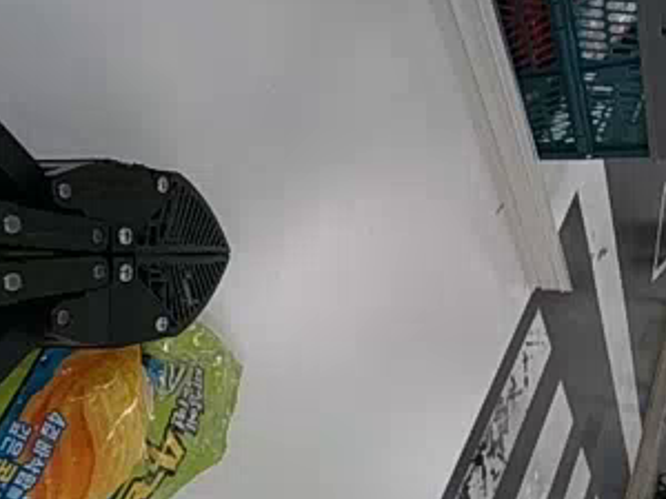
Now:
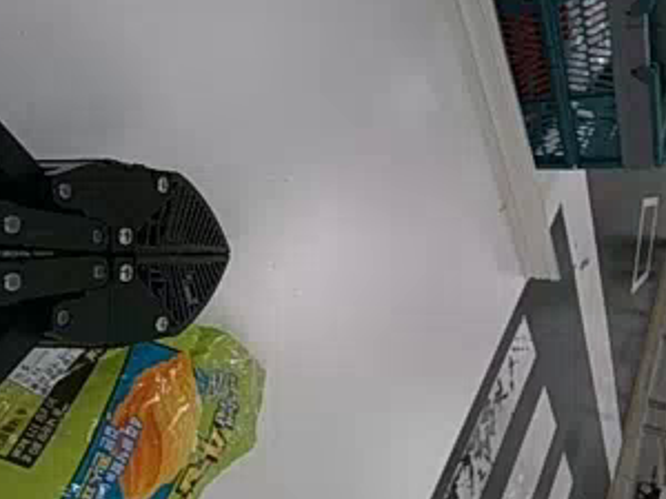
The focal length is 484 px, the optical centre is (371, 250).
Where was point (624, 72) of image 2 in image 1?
[653, 32]
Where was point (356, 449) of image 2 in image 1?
out of view
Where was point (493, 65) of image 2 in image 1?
[481, 28]
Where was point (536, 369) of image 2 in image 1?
[551, 364]
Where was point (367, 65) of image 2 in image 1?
[297, 25]
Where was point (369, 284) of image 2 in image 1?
[311, 321]
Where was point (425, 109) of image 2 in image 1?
[389, 86]
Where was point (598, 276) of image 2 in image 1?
[616, 265]
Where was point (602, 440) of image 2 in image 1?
[621, 431]
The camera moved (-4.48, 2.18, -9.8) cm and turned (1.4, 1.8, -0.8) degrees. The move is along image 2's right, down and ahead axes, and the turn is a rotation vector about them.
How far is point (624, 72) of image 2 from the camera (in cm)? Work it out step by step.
Same point in image 1: (653, 32)
Lens distortion: small
With the camera's turn undone = (653, 32) rotated by (-1.4, -1.8, 0.8) degrees = (633, 53)
Shift in y = 53 − 72 = -19 px
Pixels from centre = 53 − 250 = -197 px
Depth = (focal length × move down − pixels from centre × move ahead) / shift = (484 × 2.18 − (-197) × (-9.8)) / (-19) = (1055.12 − 1930.6) / (-19) = -875.48 / (-19) = 46.1 cm
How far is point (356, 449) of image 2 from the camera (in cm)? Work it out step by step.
Same point in image 1: out of view, so can't triangulate
Estimated depth ≈ 39.4 cm
